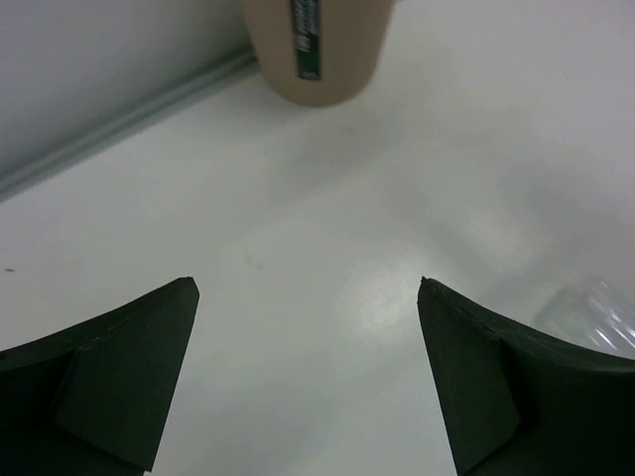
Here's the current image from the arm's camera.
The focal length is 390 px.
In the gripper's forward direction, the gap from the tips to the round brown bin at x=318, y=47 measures 317 millimeters.
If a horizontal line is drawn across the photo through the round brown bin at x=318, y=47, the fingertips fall below it.
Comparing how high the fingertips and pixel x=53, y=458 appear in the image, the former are higher.
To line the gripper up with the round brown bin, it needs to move 7 millimeters to the right.
